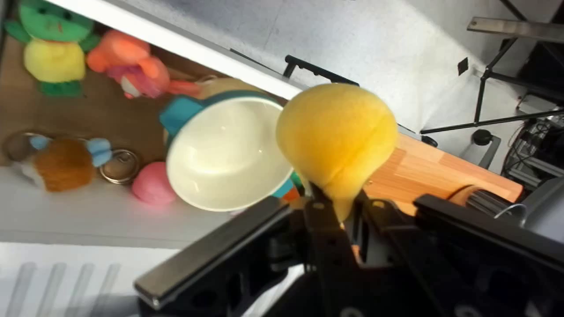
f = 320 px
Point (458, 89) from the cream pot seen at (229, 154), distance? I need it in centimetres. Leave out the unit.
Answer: 131.4
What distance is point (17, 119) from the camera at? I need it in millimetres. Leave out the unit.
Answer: 250
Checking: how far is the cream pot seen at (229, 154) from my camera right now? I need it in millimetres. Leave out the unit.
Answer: 295
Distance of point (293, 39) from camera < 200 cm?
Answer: Yep
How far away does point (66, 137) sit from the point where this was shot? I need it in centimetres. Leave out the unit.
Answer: 27.2
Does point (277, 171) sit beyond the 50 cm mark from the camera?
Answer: Nope
